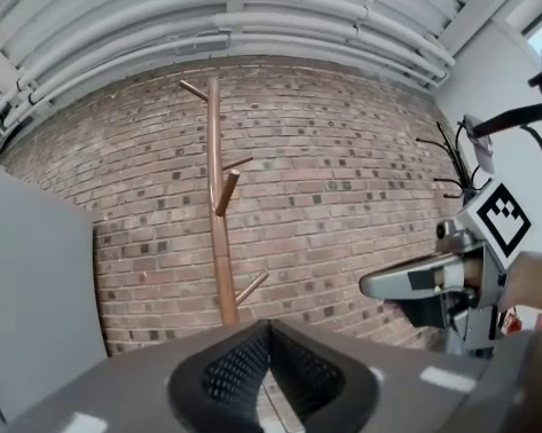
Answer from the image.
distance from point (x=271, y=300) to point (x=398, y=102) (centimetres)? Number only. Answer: 162.3
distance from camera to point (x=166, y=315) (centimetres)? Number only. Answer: 52.9
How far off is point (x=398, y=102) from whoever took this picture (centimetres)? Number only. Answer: 105.0
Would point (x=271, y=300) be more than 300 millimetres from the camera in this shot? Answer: yes
